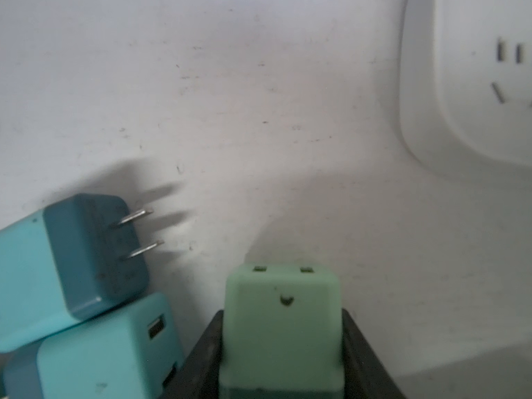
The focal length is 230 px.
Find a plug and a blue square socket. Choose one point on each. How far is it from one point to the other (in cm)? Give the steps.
Plug: at (281, 359), depth: about 7.5 cm
Blue square socket: at (60, 266), depth: about 8.0 cm
Difference across the image: about 8.1 cm
Depth difference = 8.0 - 7.5 = 0.5 cm
Total distance = sqrt(difference across the image^2 + depth difference^2) = sqrt(8.1^2 + 0.5^2) = 8.1 cm
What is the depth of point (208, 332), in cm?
7.9
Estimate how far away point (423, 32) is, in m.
0.088
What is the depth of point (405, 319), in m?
0.099
